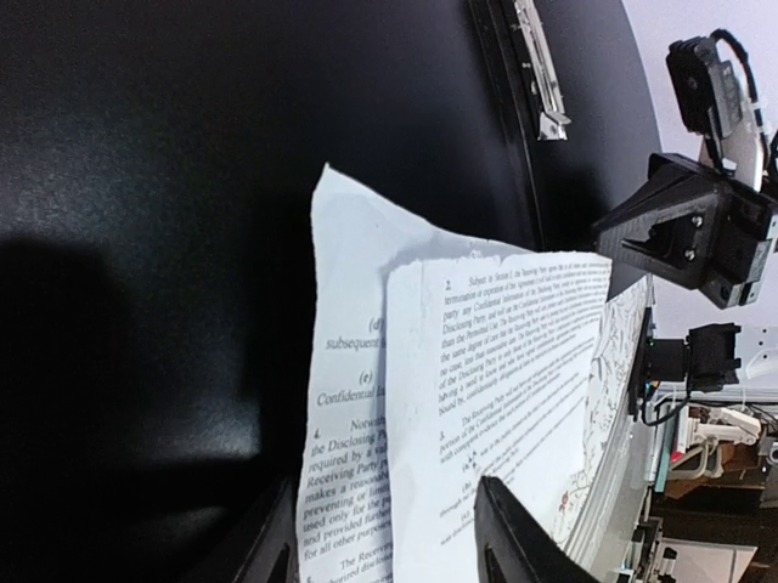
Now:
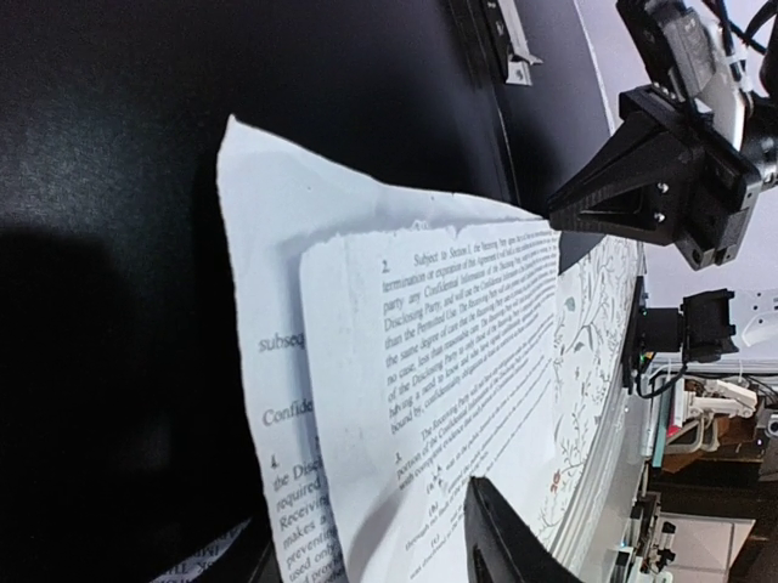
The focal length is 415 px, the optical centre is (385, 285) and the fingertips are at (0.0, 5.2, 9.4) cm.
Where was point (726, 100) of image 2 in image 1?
[748, 147]
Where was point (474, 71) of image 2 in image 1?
[507, 127]
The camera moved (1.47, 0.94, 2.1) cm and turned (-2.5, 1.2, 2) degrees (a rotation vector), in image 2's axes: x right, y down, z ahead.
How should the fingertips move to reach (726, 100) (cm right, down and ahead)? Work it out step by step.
Match in image 1: (748, 147)
Lens distortion: too large to triangulate
Estimated depth ~ 14.7 cm
Right of the camera ~ 17.4 cm
Down from the camera ~ -9.5 cm
Offset = (right, down, depth) - fingertips = (17.4, -9.5, 14.7) - (0.0, 5.2, 9.4) = (17.4, -14.7, 5.3) cm
Would closing now pinch that exact spot? no
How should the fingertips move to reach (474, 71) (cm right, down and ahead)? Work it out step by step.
Match in image 1: (507, 127)
Lens distortion: too large to triangulate
Estimated depth ~ 17.5 cm
Right of the camera ~ 4.2 cm
Down from the camera ~ -10.2 cm
Offset = (right, down, depth) - fingertips = (4.2, -10.2, 17.5) - (0.0, 5.2, 9.4) = (4.2, -15.4, 8.1) cm
Would closing now pinch that exact spot? no
